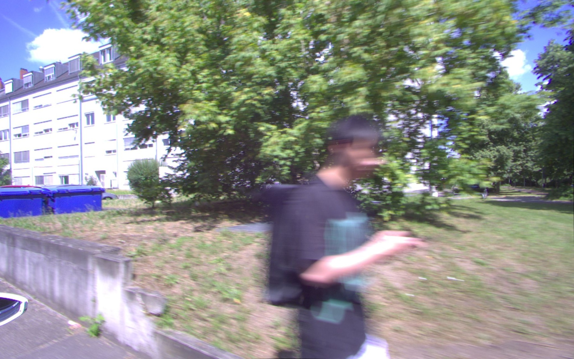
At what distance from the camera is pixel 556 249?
409cm

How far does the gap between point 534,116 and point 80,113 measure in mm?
37910

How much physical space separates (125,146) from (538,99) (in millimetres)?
30798

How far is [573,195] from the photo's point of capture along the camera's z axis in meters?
20.1

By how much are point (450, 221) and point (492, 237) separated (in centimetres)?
98

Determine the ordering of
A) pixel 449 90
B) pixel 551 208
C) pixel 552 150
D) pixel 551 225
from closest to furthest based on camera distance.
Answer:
pixel 449 90, pixel 551 225, pixel 551 208, pixel 552 150

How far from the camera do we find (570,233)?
5167 millimetres

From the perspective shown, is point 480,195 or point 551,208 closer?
point 480,195

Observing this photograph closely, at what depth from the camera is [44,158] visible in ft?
116

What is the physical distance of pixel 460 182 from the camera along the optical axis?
15.2 feet

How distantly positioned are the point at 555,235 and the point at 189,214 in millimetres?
6624

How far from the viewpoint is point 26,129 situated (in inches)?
1459

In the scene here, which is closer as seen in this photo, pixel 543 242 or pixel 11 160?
pixel 543 242

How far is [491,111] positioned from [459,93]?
302 cm

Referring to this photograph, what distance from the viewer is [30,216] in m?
6.32

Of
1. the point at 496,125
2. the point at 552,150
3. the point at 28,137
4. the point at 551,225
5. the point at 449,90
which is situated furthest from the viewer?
the point at 28,137

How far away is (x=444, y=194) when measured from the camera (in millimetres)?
5094

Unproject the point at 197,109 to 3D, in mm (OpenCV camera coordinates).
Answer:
(-1057, -846, 3449)

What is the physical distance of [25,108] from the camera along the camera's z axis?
3748cm

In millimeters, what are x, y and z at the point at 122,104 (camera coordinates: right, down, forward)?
(-2986, -1390, 5308)

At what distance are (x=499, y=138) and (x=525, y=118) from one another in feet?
110

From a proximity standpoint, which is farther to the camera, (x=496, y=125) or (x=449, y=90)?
(x=496, y=125)

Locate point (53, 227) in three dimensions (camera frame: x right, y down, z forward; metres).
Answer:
(-3.53, 0.62, 4.43)
